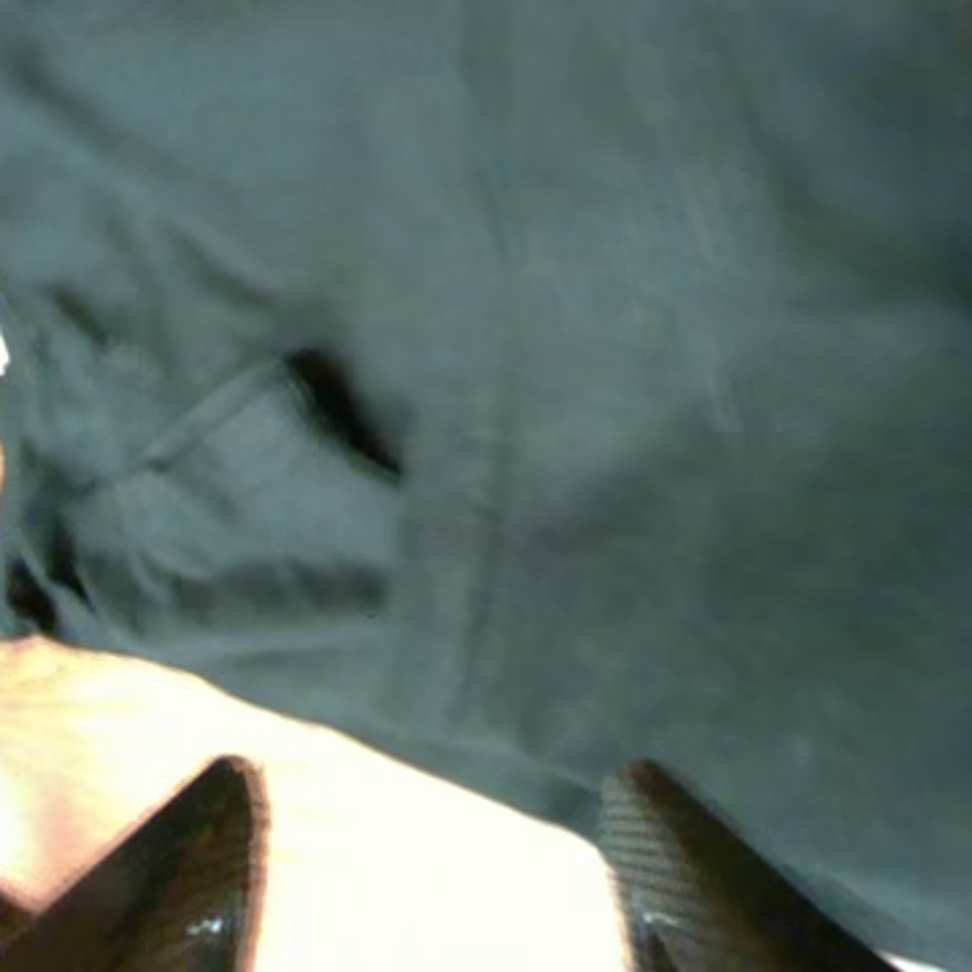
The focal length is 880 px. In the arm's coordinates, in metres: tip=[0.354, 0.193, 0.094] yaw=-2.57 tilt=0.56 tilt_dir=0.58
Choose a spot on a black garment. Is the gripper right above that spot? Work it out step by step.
Black garment: pixel (652, 390)
Where the gripper would land: (710, 477)
Gap right in the image ≈ -0.014 m
Gap up in the image ≈ 0.015 m
Image right, in the arm's axes = (cos(yaw), sin(yaw)) = (cos(-2.57), sin(-2.57)) = (-0.841, -0.541)
Image up, in the arm's axes = (-sin(yaw), cos(yaw)) = (0.541, -0.841)
Move = gap right · image right + gap up · image up = -0.014 · (-0.841, -0.541) + 0.015 · (0.541, -0.841) = (0.020, -0.005) m
Target = tip + move = (0.354, 0.193) + (0.020, -0.005) = (0.374, 0.188) m
Distance to move = √(0.020² + (-0.005)²) = 0.021 m
Lined up (within 0.02 m)? 0.021 ≥ 0.02, so no
